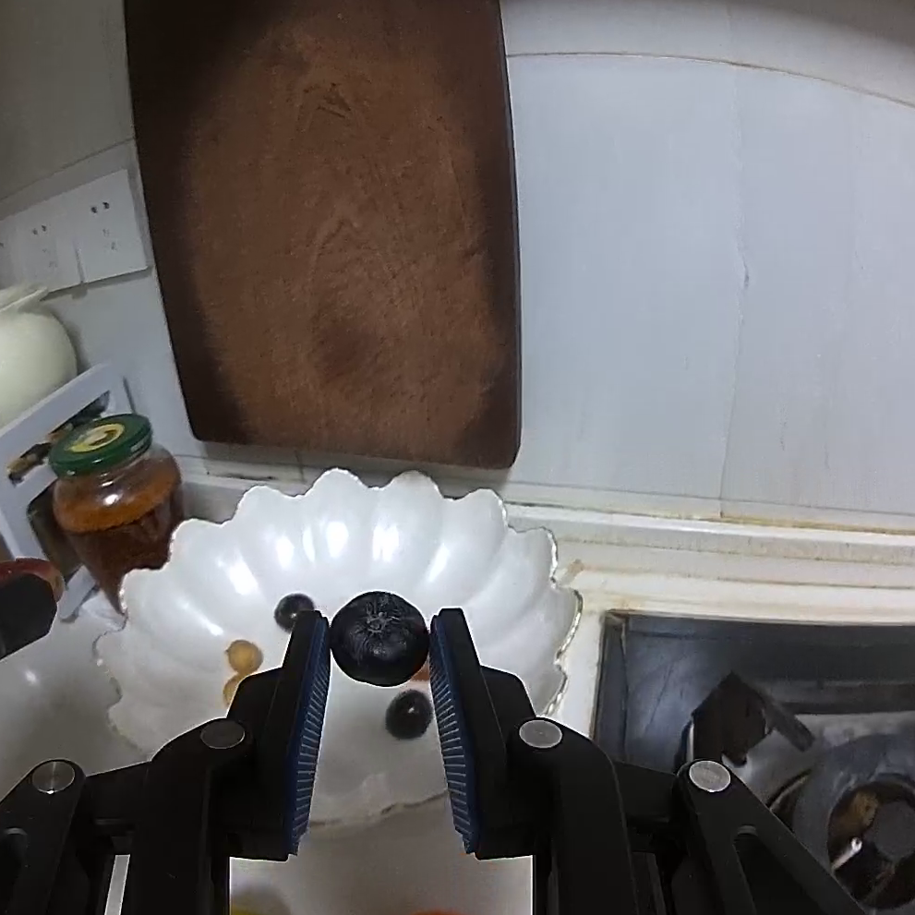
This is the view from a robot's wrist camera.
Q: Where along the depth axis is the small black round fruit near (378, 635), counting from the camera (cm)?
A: 11.8
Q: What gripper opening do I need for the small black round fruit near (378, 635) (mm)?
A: 21
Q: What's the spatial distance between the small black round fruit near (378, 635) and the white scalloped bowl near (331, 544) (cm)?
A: 31.3
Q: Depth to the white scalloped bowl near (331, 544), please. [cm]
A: 42.9
